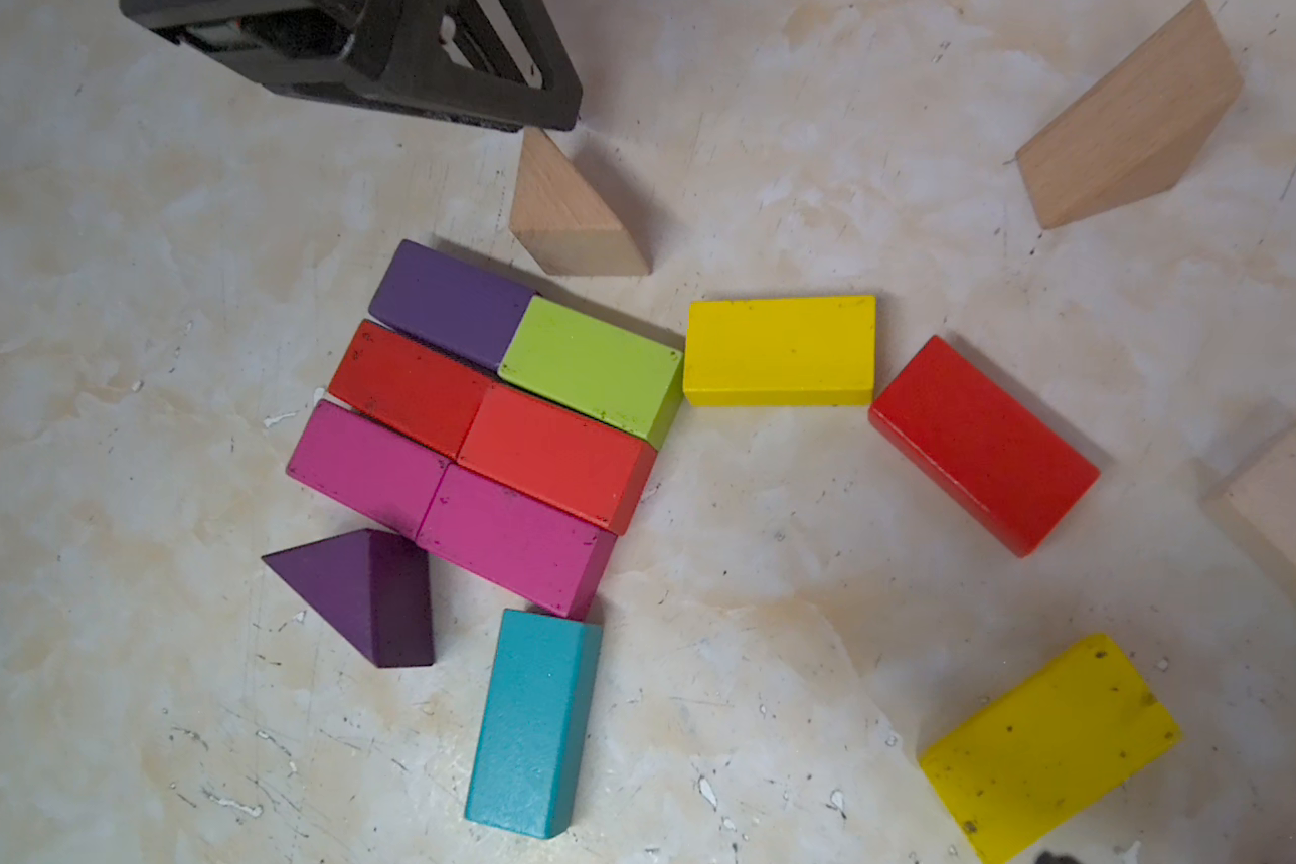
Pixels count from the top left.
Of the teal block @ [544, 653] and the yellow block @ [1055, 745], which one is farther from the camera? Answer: teal block
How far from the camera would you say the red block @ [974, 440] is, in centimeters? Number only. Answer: 19.9
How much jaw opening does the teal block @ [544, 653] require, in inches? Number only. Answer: 1.3
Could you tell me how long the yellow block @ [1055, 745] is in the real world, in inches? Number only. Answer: 2.4
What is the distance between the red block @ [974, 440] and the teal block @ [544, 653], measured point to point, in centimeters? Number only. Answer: 14.4
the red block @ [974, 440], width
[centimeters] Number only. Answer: 3.2
